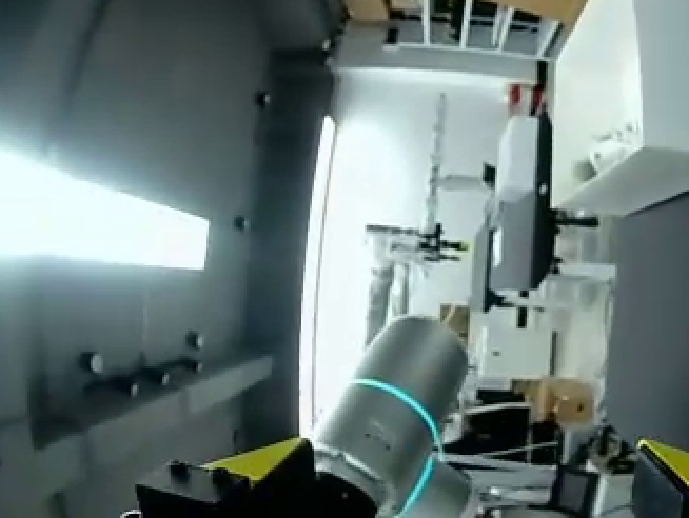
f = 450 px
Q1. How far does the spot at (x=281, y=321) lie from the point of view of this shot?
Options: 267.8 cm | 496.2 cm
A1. 496.2 cm

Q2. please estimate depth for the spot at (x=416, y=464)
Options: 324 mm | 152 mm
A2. 324 mm

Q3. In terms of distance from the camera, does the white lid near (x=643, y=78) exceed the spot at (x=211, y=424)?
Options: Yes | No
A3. No

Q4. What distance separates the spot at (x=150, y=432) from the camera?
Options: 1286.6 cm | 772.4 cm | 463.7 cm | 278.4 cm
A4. 278.4 cm

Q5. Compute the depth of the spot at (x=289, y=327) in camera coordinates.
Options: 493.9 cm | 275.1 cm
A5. 493.9 cm

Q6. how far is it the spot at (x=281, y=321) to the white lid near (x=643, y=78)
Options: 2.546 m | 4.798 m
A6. 4.798 m

